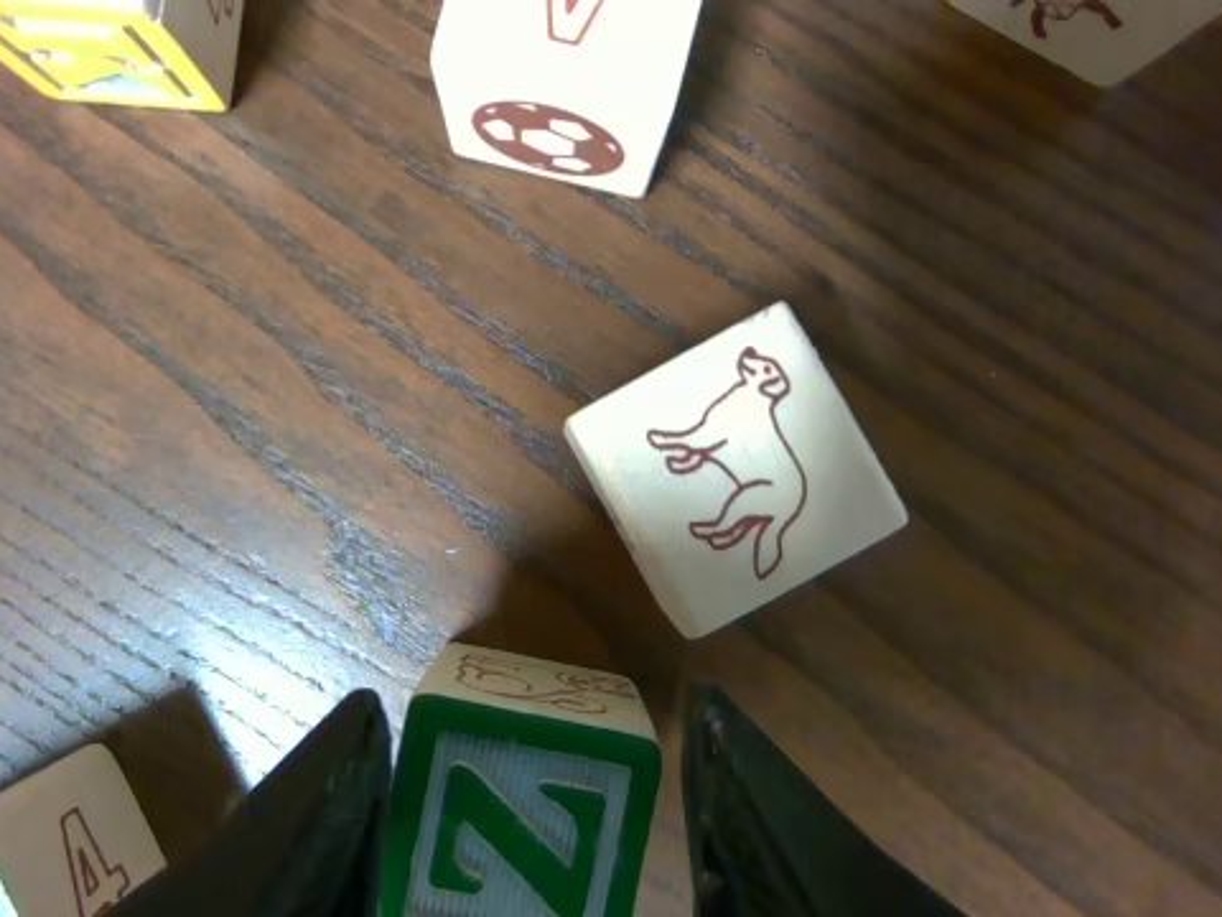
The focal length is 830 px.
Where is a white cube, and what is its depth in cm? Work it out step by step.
Location: (744, 487)
Opposite edges: (621, 536), (846, 411)
Size in the image = √((846 − 621)² + (536 − 411)²) = 257 px
Real size ≈ 3.0 cm
Distance = focal length × real size / size in the image = 830 × 3.0 / 257 = 9.7 cm
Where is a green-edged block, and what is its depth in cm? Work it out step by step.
Location: (530, 762)
Opposite edges: (394, 775), (650, 821)
Size in the image = √((650 − 394)² + (821 − 775)²) = 260 px
Real size ≈ 2.7 cm
Distance = focal length × real size / size in the image = 830 × 2.7 / 260 = 8.6 cm
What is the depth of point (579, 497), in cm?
12.6
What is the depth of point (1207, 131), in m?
0.126
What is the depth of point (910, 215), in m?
0.126
